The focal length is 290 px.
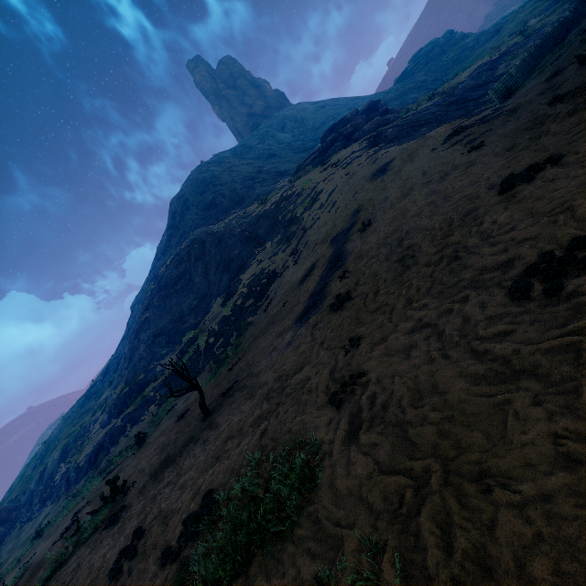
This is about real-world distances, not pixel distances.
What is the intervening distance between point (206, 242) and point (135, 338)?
11.6 metres

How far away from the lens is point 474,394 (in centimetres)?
209

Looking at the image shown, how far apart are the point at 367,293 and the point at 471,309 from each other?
3.00 meters

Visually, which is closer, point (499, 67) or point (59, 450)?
point (499, 67)

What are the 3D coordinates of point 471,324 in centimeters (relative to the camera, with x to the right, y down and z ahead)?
(168, 30, 276)

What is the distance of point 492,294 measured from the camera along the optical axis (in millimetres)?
2865

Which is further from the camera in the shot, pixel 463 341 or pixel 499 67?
pixel 499 67

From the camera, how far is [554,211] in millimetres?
3207

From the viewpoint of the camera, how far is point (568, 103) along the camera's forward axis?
6309 mm

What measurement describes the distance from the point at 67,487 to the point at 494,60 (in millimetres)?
50521

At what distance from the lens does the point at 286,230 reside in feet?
65.1

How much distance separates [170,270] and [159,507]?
26466 mm

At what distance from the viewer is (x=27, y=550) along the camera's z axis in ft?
48.4

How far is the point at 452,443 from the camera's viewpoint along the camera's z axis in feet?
6.27

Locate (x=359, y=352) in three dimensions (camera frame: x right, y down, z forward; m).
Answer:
(0.92, 0.81, 4.04)

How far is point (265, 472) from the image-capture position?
3.28 meters

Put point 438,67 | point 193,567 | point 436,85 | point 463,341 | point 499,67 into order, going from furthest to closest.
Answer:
1. point 438,67
2. point 436,85
3. point 499,67
4. point 193,567
5. point 463,341

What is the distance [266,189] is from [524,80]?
23696 millimetres

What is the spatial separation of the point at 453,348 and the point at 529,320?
2.01 feet

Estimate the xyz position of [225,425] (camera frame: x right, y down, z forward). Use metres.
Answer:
(-1.41, 2.76, 6.12)

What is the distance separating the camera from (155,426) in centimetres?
1616

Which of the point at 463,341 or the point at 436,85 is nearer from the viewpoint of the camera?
the point at 463,341

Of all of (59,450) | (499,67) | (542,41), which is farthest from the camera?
(59,450)
